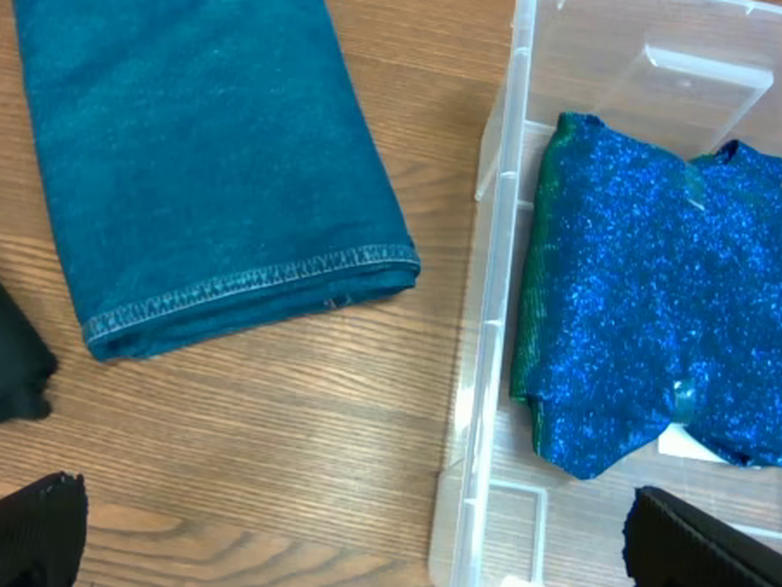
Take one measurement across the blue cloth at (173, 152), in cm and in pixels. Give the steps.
Actual size ≈ 21.1 cm
Endpoints: (45, 185), (357, 106)
Size in the image = sqrt((357 - 45)^2 + (185 - 106)^2) = 322 px
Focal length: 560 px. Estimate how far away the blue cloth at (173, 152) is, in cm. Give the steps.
Distance from the camera = focal length * actual size / size in the image = 560 * 21.1 / 322 = 36.7 cm
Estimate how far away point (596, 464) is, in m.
0.340
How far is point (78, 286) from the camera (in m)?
0.333
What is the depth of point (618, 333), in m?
0.361
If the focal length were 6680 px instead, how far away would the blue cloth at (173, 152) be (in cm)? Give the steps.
Distance from the camera = focal length * actual size / size in the image = 6680 * 21.1 / 322 = 437.7 cm
